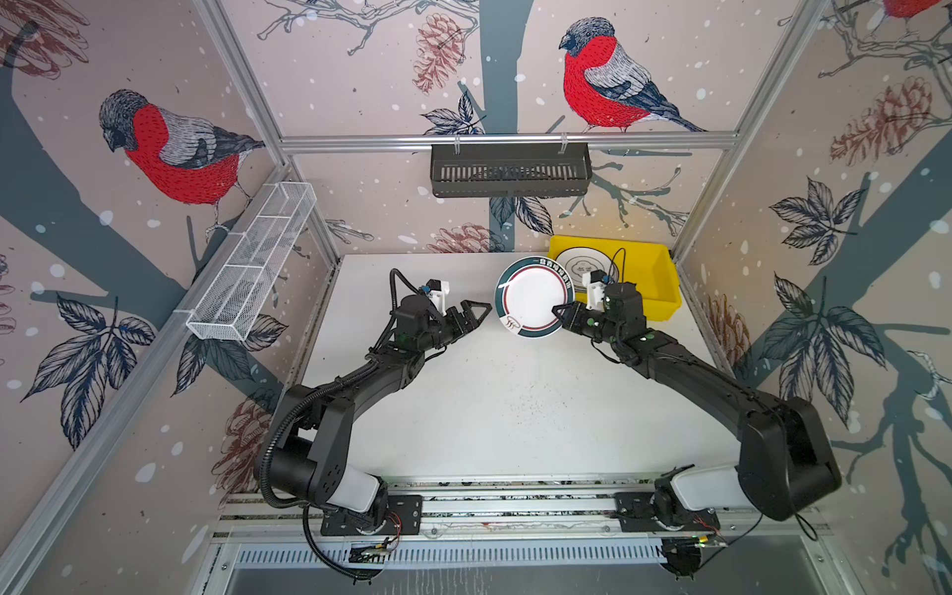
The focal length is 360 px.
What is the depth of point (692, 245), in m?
1.220
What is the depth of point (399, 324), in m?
0.693
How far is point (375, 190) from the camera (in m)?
1.107
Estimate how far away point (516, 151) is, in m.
0.975
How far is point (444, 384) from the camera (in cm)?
94.0
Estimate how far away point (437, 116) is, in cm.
94.9
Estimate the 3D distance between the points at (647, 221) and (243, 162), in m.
1.168
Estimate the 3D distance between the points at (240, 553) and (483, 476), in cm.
49.7
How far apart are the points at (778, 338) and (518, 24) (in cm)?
92.7
